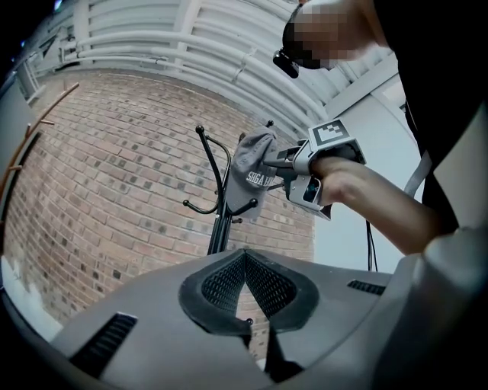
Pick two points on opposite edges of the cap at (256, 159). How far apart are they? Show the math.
True span ≈ 22.7 cm
Edge pixels: (238, 208), (268, 128)
Span in pixels = sqrt((268 - 238)^2 + (208 - 128)^2) = 85 px
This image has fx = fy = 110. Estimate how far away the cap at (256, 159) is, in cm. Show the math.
Depth = focal length * true span / span in pixels = 110 * 22.7 / 85 = 29.4 cm
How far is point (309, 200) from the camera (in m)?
0.168
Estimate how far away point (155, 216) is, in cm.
46.2
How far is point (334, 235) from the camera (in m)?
0.788
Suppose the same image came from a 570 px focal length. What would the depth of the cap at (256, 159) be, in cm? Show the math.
Depth = focal length * true span / span in pixels = 570 * 22.7 / 85 = 152.2 cm
